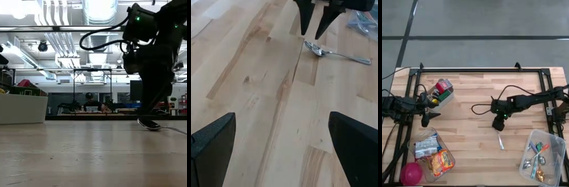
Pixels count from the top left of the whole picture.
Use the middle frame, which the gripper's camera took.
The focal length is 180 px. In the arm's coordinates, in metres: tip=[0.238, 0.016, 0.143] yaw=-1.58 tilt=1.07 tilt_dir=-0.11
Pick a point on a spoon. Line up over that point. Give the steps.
Spoon: at (335, 53)
Going straight down, the gripper lands at: (252, 182)
Error right in the image ~ 0.191 m
Error up in the image ~ 0.300 m
Image right, in the arm's axes = (cos(yaw), sin(yaw)) = (cos(-1.58), sin(-1.58)) = (-0.009, -1.000)
Image up, in the arm's axes = (-sin(yaw), cos(yaw)) = (1.000, -0.009)
Move = error right * image right + error up * image up = 0.191 * (-0.009, -1.000) + 0.300 * (1.000, -0.009) = (0.298, -0.194) m
New position = tip + move = (0.238, 0.016) + (0.298, -0.194) = (0.536, -0.178) m
Length of the move = sqrt(0.298**2 + (-0.194)**2) = 0.356 m
Already lined up (within 0.02 m)? 0.356 >= 0.02, so no
